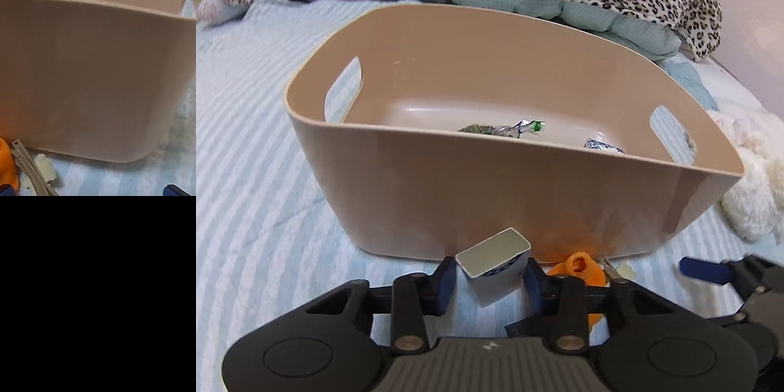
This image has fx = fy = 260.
### Kindly provide the distance between the hair clip located at [41, 182] and the spot at pixel [36, 2]. Report lengths in mm.
Roughly 107 millimeters.

### Estimate how far from the lens the hair clip located at [41, 182] is. Report lengths in mm.
Around 150 millimeters.

### The spot at pixel [163, 155] vs the spot at pixel [168, 44]: is the first one farther from the camera?
yep

